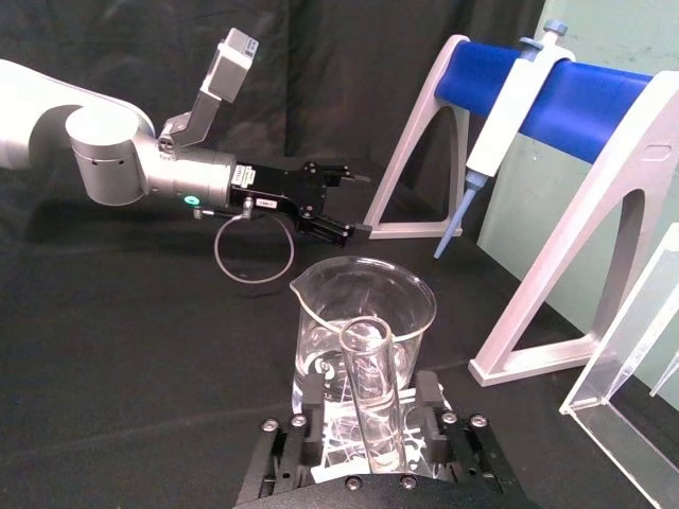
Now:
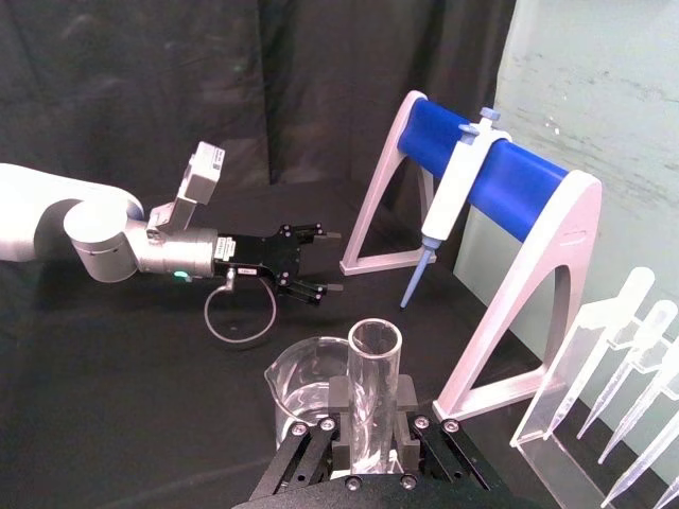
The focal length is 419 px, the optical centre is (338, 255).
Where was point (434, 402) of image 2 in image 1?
[471, 361]
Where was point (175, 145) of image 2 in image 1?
[190, 104]
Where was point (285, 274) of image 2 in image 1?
[310, 207]
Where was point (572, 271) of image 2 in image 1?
[647, 201]
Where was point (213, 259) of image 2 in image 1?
[230, 185]
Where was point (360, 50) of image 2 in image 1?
[389, 20]
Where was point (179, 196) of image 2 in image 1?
[202, 90]
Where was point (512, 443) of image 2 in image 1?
[563, 410]
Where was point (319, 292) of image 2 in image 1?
[346, 230]
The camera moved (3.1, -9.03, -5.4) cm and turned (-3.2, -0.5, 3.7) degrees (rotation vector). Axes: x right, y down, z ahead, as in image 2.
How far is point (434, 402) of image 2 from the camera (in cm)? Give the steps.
Match in image 1: (471, 361)
Lens distortion: small
With the camera's turn undone = (471, 361) rotated by (3.2, 0.5, -3.7) degrees = (479, 328)
Disparity in y = 328 - 402 = -74 px
Pixels from centre = 328 - 255 = 73 px
Depth = (focal length * move down - pixels from centre * move ahead) / disparity = (419 * (-9.03) - 73 * (-5.4)) / (-74) = (-3783.57 - (-394.2)) / (-74) = -3389.37 / (-74) = 45.8 cm
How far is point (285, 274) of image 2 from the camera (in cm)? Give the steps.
Match in image 1: (310, 207)
Lens distortion: small
With the camera's turn undone = (310, 207) rotated by (3.2, 0.5, -3.7) degrees = (310, 185)
Disparity in y = 185 - 274 = -89 px
Pixels from centre = 185 - 255 = -70 px
Depth = (focal length * move down - pixels from centre * move ahead) / disparity = (419 * (-9.03) - (-70) * (-5.4)) / (-89) = (-3783.57 - 378) / (-89) = -4161.57 / (-89) = 46.8 cm
